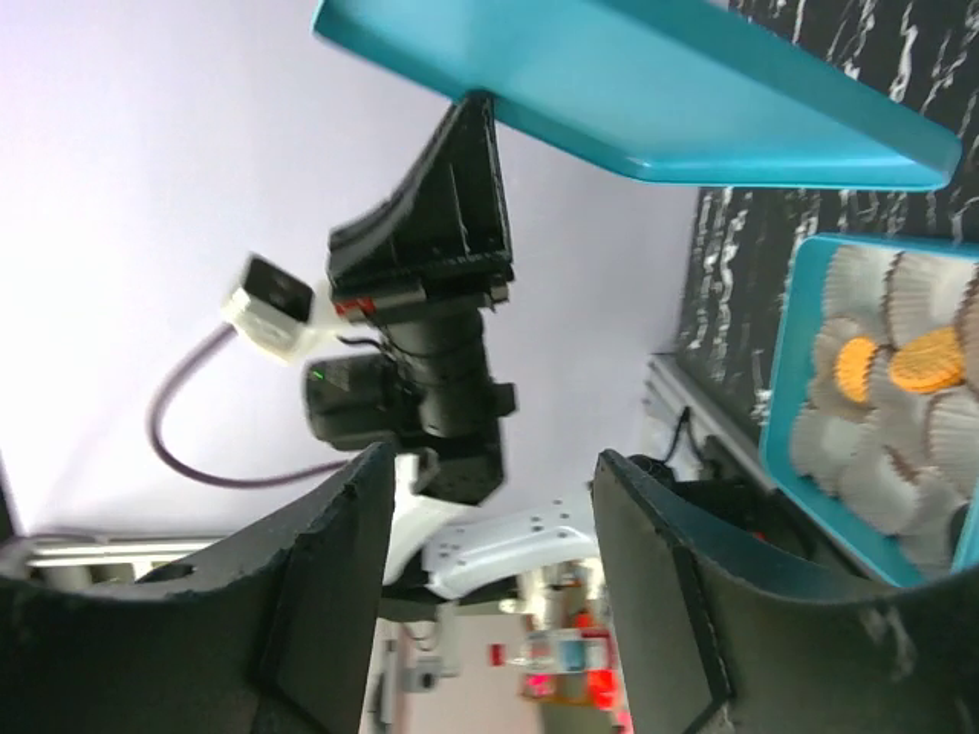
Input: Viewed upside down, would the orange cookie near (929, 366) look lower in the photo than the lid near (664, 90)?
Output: no
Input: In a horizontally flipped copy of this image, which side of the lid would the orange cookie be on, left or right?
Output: left
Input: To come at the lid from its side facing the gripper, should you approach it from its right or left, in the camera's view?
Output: left
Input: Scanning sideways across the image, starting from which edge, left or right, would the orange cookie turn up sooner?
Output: right
